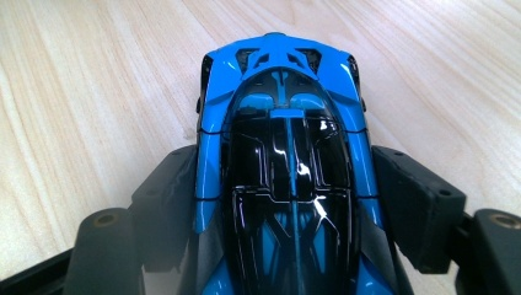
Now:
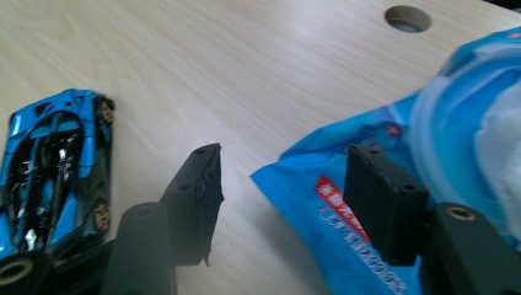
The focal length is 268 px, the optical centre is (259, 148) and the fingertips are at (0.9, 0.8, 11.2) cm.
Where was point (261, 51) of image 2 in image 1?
out of view
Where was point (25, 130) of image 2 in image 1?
[231, 92]
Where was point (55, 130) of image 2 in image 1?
[290, 106]
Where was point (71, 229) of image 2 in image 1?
out of view
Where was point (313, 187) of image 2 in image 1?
out of view
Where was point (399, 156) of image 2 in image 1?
out of view
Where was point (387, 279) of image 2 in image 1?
out of view
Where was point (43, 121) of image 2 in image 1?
[258, 80]
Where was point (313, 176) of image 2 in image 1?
out of view
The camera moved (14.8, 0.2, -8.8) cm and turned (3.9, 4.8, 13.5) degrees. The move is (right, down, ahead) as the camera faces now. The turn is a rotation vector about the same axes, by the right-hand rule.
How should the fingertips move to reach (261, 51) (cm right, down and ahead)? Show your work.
Same point in image 1: out of view, so can't triangulate
Depth by eye ≈ 26.6 cm
Right of the camera = (x - centre x) · depth / focal length = (261 - 259) · 26.6 / 268 = 0.2 cm
Down from the camera = (y - centre y) · depth / focal length = (51 - 148) · 26.6 / 268 = -9.6 cm
From the fingertips = (right, down, depth) - fingertips = (0.2, -9.6, 26.6) - (0.9, 0.8, 11.2) = (-0.7, -10.4, 15.4) cm
Between the fingers? no
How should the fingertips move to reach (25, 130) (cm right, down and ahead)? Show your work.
Same point in image 1: (231, 92)
Lens distortion: small
Without the rotation = (231, 92) rotated by (-3.9, -4.8, -13.5) degrees = (198, 121)
Parallax in x = 198 - 25 = 173 px
Pixels from centre = 198 - 259 = -61 px
Depth = (focal length · move right - pixels from centre · move ahead) / parallax = (268 · 14.8 - (-61) · (-8.8)) / 173 = (3966.4 - 536.8) / 173 = 3429.6 / 173 = 19.8 cm
Right of the camera ≈ -17.5 cm
Down from the camera ≈ -1.3 cm
From the fingertips = (right, down, depth) - fingertips = (-17.5, -1.3, 19.8) - (0.9, 0.8, 11.2) = (-18.4, -2.1, 8.6) cm
Between the fingers? no
